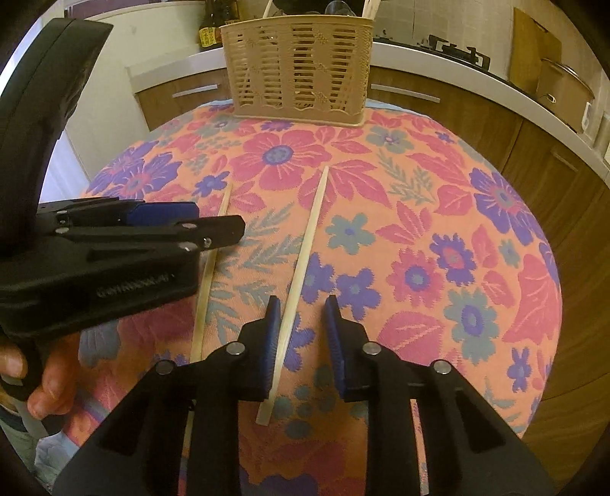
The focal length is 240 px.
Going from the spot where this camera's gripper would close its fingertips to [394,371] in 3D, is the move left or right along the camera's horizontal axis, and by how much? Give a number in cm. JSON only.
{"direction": "right", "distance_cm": 2.8}

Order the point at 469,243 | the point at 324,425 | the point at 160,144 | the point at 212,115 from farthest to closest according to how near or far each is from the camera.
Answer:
the point at 212,115 > the point at 160,144 > the point at 469,243 > the point at 324,425

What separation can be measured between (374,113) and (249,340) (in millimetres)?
345

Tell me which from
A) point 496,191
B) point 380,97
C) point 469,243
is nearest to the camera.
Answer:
point 469,243

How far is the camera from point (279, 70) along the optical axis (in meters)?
0.223

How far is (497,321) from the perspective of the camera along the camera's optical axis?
11.5 cm

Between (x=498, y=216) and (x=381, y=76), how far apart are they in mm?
355

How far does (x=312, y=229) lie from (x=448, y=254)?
10.4cm

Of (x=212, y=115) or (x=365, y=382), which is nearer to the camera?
(x=365, y=382)

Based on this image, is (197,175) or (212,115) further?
(212,115)

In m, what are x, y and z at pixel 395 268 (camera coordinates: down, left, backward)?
(0.013, -0.060, -0.146)

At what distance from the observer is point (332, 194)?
188 mm

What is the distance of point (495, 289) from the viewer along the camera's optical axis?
0.130 m

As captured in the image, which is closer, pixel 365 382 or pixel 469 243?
pixel 365 382

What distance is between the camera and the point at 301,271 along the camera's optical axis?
145mm

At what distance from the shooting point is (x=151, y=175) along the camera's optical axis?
223 millimetres

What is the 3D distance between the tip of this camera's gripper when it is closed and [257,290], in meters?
0.033

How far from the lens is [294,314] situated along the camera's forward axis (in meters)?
0.129

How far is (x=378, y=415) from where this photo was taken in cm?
4.9

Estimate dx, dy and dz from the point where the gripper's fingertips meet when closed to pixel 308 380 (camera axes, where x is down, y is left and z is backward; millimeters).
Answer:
(32, -1, 22)

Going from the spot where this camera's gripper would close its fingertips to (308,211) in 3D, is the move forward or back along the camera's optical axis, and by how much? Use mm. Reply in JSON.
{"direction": "forward", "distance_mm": 47}

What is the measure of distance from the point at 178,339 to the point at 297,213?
12.2 cm

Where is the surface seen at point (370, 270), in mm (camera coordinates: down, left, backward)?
(14, -43, -145)

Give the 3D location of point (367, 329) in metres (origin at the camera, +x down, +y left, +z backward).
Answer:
(0.046, -0.036, -0.122)

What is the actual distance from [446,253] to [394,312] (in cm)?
6.6

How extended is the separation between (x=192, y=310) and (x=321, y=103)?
0.865ft

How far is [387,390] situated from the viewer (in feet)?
0.186
